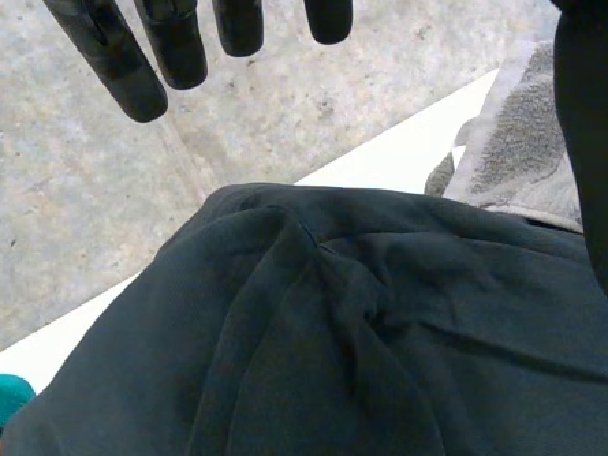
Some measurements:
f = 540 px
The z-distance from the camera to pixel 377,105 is 80.0 cm.
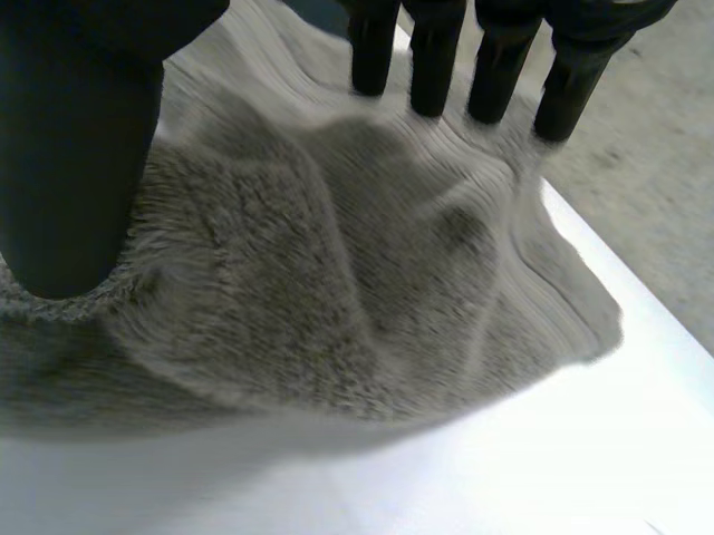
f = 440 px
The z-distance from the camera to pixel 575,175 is 57.8 cm.
